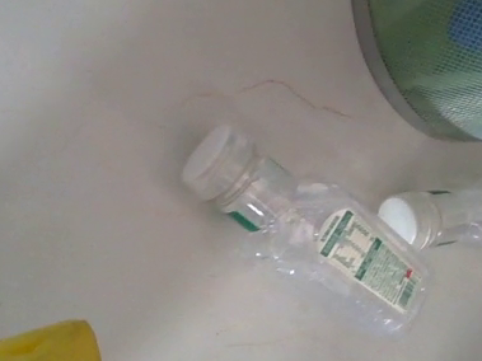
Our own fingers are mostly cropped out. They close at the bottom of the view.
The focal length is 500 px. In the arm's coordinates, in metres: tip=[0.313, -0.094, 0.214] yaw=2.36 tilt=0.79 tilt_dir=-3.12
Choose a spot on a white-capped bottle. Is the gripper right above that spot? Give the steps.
White-capped bottle: pixel (323, 237)
Where the gripper would land: (75, 258)
Offset right in the image ≈ 0.116 m
Offset up in the image ≈ 0.008 m
Image right, in the arm's axes = (cos(yaw), sin(yaw)) = (cos(2.36), sin(2.36)) = (-0.710, 0.704)
Image up, in the arm's axes = (-sin(yaw), cos(yaw)) = (-0.704, -0.710)
Move = offset right * image right + offset up * image up = 0.116 * (-0.710, 0.704) + 0.008 * (-0.704, -0.710) = (-0.088, 0.076) m
Goal = tip + move = (0.313, -0.094) + (-0.088, 0.076) = (0.225, -0.018) m
Length of the move = sqrt((-0.088)^2 + 0.076^2) = 0.116 m
Lined up (within 0.02 m)? 0.116 >= 0.02, so no
